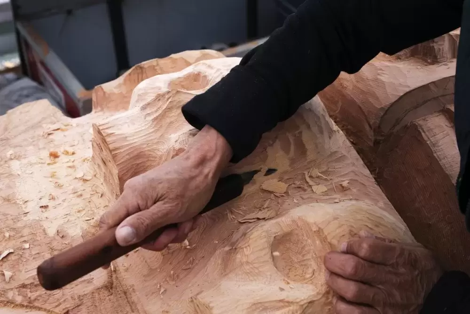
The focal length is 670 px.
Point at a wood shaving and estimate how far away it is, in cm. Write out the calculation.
Location: (259, 216)
Opposite edges: (238, 221), (277, 212)
Size in the image = sqrt((277 - 238)^2 + (221 - 212)^2) = 40 px
Actual size ≈ 5.5 cm
Distance = focal length * actual size / size in the image = 670 * 5.5 / 40 = 92.1 cm
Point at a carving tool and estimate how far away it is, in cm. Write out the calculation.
Location: (110, 247)
Opposite edges: (39, 281), (257, 172)
Size in the image = sqrt((257 - 39)^2 + (281 - 172)^2) = 244 px
Actual size ≈ 28.0 cm
Distance = focal length * actual size / size in the image = 670 * 28.0 / 244 = 76.9 cm
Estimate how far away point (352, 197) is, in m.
0.96
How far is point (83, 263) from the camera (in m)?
0.76
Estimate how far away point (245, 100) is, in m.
0.91
